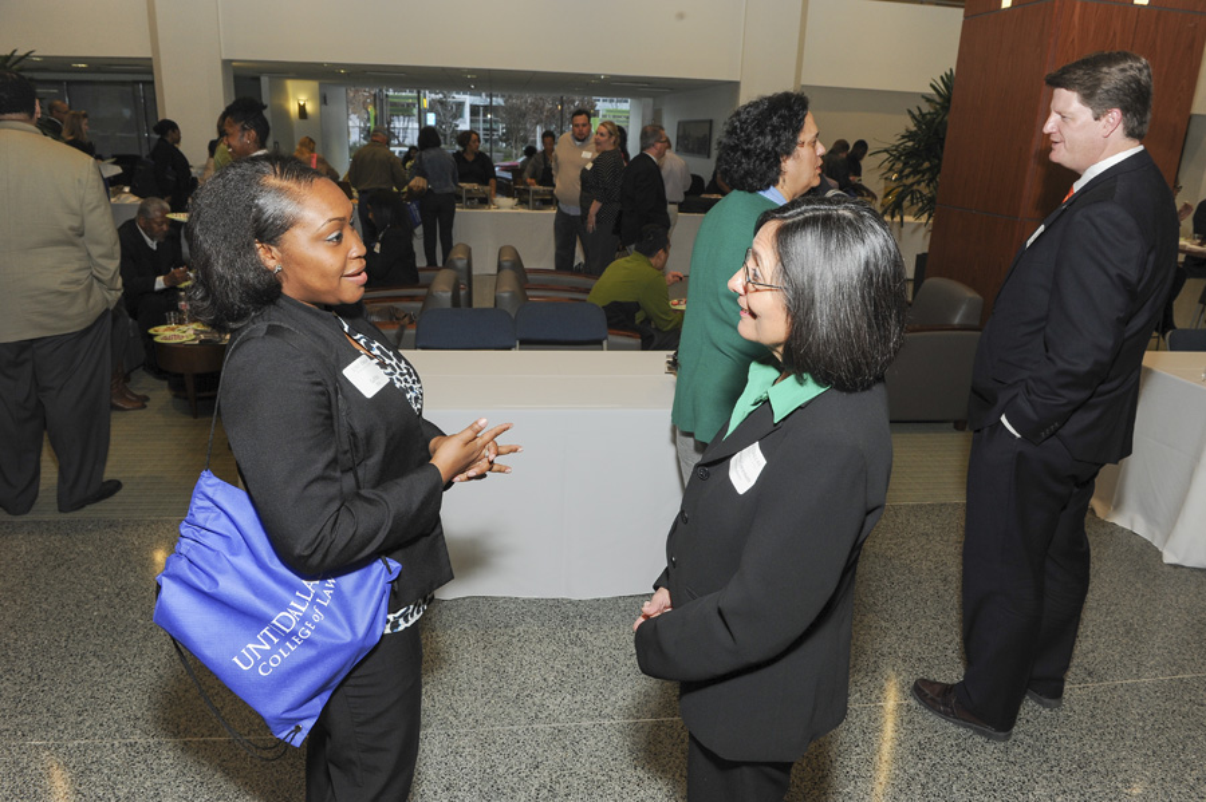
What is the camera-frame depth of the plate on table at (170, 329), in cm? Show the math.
Opposite edges: (148, 331), (192, 327)
True size parallel to the image plane ≈ 26.8 cm
Apparent size = sqrt((192 - 148)^2 + (331 - 327)^2) = 44 px
Focal length ≈ 850 px
Distance = focal length * true size / apparent size = 850 * 26.8 / 44 = 517.7 cm
